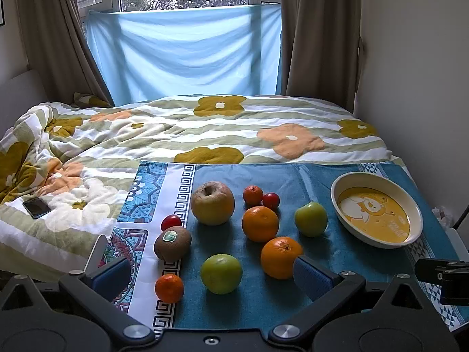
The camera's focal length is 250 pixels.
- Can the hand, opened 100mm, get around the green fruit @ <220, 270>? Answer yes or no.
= Yes
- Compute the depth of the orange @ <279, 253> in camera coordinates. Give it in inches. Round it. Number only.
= 13
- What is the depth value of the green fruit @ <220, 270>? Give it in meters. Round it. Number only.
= 0.31
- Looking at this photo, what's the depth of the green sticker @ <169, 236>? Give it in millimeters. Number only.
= 361
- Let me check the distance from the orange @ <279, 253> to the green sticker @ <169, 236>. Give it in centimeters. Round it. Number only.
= 16
